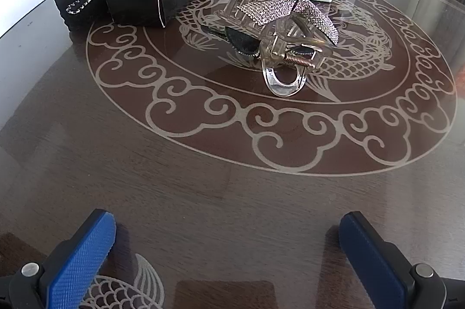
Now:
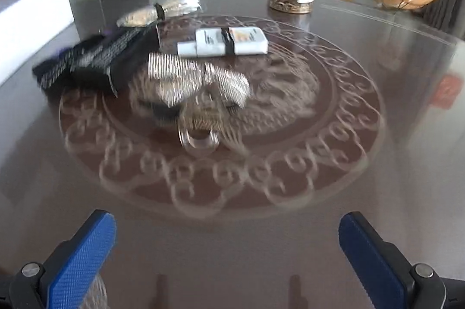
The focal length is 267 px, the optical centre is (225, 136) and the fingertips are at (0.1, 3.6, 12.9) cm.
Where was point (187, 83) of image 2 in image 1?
[275, 7]
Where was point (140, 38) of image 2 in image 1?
out of view
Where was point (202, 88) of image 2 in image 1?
[290, 16]
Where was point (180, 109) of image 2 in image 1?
[261, 41]
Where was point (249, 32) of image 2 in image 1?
out of view
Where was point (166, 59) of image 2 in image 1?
out of view
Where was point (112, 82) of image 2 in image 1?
[160, 9]
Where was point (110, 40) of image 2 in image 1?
out of view
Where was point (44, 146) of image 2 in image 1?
[64, 90]
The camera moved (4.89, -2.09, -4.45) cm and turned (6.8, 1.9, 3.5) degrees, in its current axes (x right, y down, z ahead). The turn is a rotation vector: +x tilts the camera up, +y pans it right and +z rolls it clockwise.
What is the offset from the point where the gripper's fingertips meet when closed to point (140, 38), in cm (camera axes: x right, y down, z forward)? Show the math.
In image 1: out of view, so can't triangulate
Depth by eye: about 28.2 cm
Right of the camera: about -9.8 cm
Down from the camera: about -11.4 cm
Offset = (right, down, depth) - fingertips = (-9.8, -11.4, 28.2) - (0.1, 3.6, 12.9) = (-9.9, -15.0, 15.3) cm
Would closing now pinch that exact spot? no
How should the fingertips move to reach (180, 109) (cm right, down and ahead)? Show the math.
In image 1: (261, 41)
Lens distortion: small
With the camera's turn undone = (261, 41) rotated by (-6.8, -1.9, -3.5) degrees = (246, 74)
Disparity in x = 246 - 180 = 66 px
Pixels from centre = 246 - 225 = 21 px
Depth = (focal length * move right - pixels from centre * move ahead) / disparity = (267 * 4.89 - 21 * (-4.45)) / 66 = (1305.63 - (-93.45)) / 66 = 1399.08 / 66 = 21.2 cm
Right of the camera = (x - centre x) * depth / focal length = (180 - 225) * 21.2 / 267 = -3.6 cm
Down from the camera = (y - centre y) * depth / focal length = (109 - 136) * 21.2 / 267 = -2.1 cm
Offset = (right, down, depth) - fingertips = (-3.6, -2.1, 21.2) - (0.1, 3.6, 12.9) = (-3.7, -5.7, 8.3) cm
Would closing now pinch that exact spot? no
